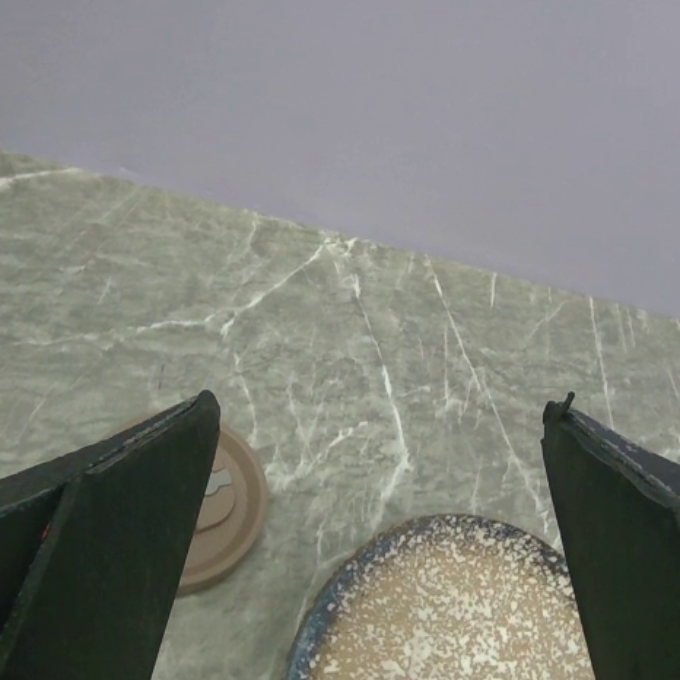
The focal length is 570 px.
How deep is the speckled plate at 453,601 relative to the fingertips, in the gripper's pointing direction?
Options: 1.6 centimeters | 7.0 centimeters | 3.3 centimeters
3.3 centimeters
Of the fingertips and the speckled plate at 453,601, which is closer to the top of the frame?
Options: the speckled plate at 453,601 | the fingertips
the fingertips
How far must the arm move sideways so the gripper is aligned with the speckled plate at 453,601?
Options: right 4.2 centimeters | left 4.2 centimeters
right 4.2 centimeters
